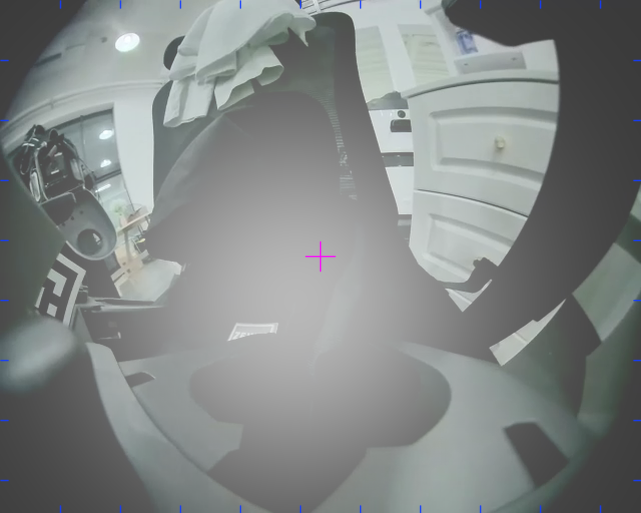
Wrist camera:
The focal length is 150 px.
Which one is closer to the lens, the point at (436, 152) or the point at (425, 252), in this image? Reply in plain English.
The point at (436, 152), I think.
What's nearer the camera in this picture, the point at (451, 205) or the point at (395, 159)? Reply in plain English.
The point at (451, 205), by the look of it.
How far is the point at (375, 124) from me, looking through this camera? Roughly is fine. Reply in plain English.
The depth is 780 mm.
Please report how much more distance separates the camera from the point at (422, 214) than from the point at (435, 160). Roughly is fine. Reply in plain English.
About 95 mm further away.
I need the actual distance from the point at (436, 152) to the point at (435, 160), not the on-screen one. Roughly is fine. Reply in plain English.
The distance is about 17 mm.
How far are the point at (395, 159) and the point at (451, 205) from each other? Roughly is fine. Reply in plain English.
approx 865 mm
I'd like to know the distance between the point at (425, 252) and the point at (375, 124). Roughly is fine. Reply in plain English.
About 973 mm, straight-line.
